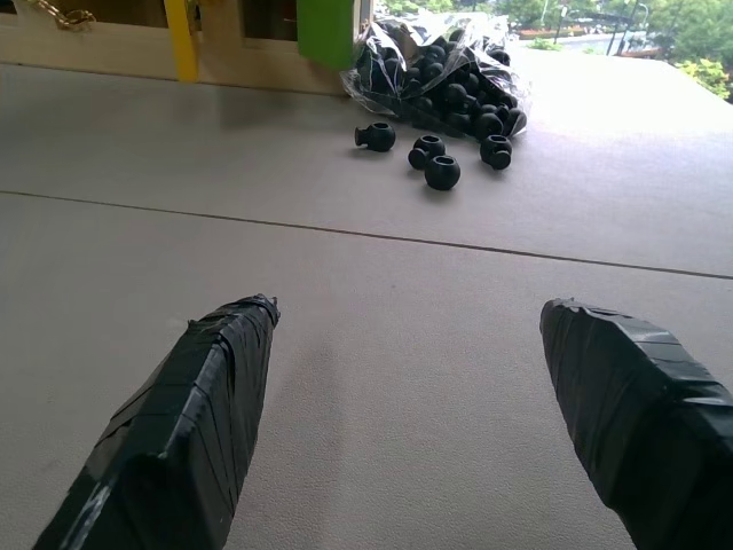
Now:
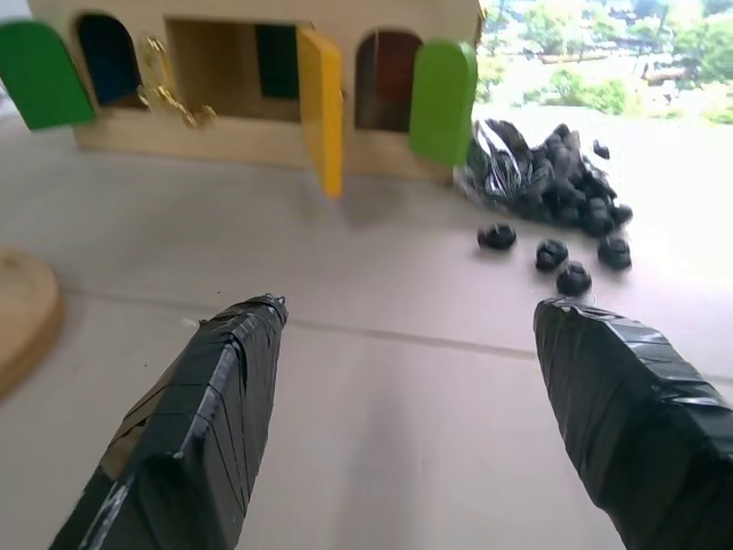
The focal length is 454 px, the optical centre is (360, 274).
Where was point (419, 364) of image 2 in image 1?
[249, 243]
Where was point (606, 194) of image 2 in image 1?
[502, 100]
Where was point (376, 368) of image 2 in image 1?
[200, 246]
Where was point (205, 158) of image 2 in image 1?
[87, 70]
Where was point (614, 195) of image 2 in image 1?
[508, 100]
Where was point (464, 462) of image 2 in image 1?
hidden
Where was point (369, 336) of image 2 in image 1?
[205, 219]
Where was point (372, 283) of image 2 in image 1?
[228, 176]
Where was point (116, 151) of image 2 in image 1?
out of view
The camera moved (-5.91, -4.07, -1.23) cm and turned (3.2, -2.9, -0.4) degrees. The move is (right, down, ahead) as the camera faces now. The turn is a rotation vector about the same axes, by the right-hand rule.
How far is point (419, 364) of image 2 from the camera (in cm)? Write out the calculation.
Same point in image 1: (249, 243)
Lens distortion: small
Corrected for the turn = (249, 243) rotated by (-3.2, 2.9, 0.4) degrees = (273, 268)
Parallax in x = 273 − 419 = -146 px
Pixels from centre = 273 − 360 = -87 px
Depth = (focal length × move right − pixels from centre × move ahead) ÷ parallax = (454 × (-5.91) − (-87) × (-1.23)) ÷ (-146) = (-2683.14 − 107.01) ÷ (-146) = -2790.15 ÷ (-146) = 19.1 cm
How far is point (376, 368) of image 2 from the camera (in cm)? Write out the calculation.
Same point in image 1: (200, 246)
Lens distortion: small
Corrected for the turn = (200, 246) rotated by (-3.2, 2.9, 0.4) degrees = (226, 271)
Parallax in x = 226 − 376 = -150 px
Pixels from centre = 226 − 360 = -134 px
Depth = (focal length × move right − pixels from centre × move ahead) ÷ parallax = (454 × (-5.91) − (-134) × (-1.23)) ÷ (-150) = (-2683.14 − 164.82) ÷ (-150) = -2847.96 ÷ (-150) = 19.0 cm
